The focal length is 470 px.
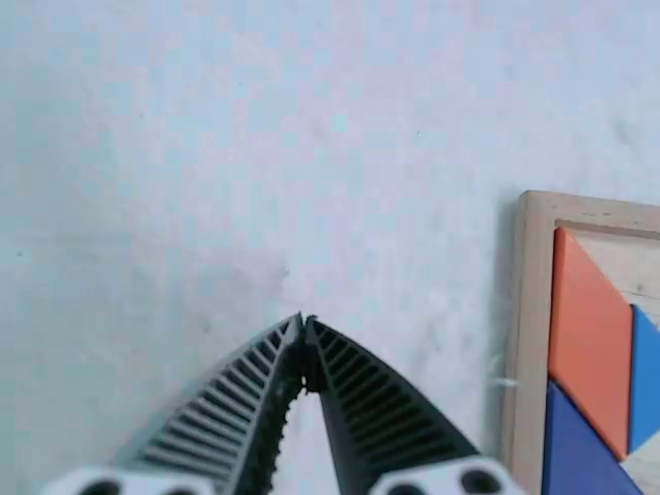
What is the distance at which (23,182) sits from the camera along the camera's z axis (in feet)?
0.547

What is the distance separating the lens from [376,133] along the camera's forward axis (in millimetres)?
172

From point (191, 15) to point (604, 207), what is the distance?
0.168 metres

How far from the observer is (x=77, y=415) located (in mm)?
149

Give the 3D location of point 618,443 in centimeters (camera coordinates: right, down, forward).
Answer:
(8.8, 6.0, 14.3)

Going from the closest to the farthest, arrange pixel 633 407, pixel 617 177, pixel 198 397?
1. pixel 198 397
2. pixel 633 407
3. pixel 617 177

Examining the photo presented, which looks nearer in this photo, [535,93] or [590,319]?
[590,319]

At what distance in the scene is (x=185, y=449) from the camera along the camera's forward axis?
8.4 centimetres

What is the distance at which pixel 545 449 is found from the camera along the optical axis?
0.144 meters

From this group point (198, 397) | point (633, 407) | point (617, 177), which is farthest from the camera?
point (617, 177)

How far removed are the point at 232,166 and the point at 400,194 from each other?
6.1 centimetres

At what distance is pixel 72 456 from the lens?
0.146 meters

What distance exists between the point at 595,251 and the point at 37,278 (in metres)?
0.191

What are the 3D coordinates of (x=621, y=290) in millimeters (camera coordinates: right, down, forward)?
(99, 15, 159)

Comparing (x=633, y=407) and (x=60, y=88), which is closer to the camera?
(x=633, y=407)

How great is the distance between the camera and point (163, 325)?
0.156m

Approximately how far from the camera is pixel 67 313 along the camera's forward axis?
156mm

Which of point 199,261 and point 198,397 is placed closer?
point 198,397

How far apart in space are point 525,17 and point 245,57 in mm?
110

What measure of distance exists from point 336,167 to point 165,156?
0.203 ft

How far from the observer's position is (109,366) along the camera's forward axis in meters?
0.153

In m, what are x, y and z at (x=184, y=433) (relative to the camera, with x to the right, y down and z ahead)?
(-0.027, 0.035, 0.087)

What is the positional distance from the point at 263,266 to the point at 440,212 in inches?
2.56
